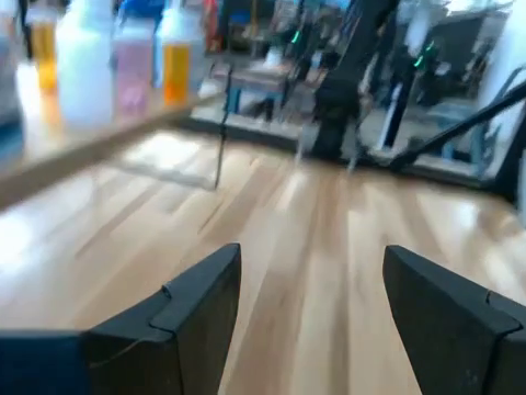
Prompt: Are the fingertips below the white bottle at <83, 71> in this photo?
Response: yes

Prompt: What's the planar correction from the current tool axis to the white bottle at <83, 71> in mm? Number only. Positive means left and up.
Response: (+143, +56)

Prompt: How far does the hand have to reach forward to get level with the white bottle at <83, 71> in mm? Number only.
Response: 147

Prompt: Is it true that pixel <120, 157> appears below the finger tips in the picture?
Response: no

